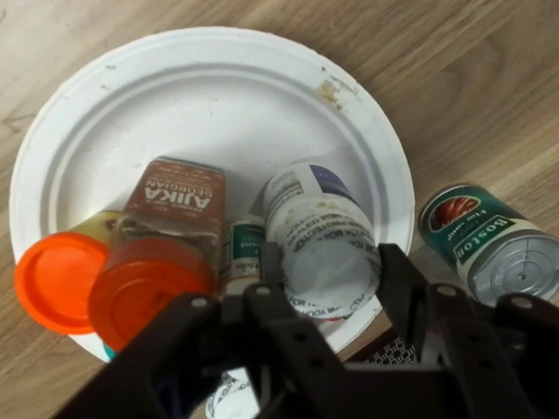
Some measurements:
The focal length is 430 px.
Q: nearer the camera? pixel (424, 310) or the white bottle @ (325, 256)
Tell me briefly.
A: That's pixel (424, 310).
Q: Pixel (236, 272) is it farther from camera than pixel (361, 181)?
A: no
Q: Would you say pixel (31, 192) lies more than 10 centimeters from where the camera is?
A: yes
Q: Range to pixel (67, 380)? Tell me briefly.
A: Roughly 28.8 centimeters from the viewpoint.
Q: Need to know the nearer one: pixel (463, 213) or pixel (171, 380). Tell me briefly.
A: Should be pixel (171, 380).
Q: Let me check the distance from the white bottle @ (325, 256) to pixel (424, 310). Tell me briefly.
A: roughly 4.3 centimeters
